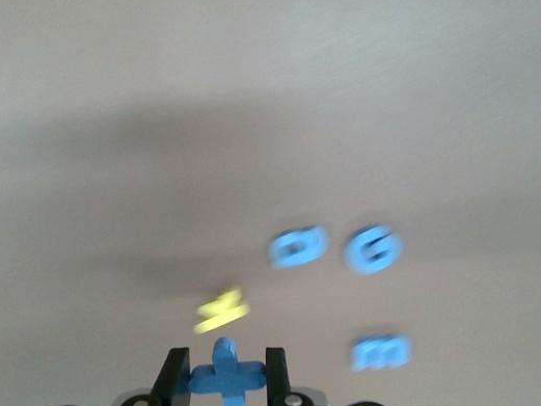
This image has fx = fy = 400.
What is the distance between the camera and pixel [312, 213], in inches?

10.9

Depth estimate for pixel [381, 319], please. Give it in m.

0.302

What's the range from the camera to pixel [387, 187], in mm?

275

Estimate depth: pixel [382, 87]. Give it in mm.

258

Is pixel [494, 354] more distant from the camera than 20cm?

Yes.

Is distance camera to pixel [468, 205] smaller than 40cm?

Yes.

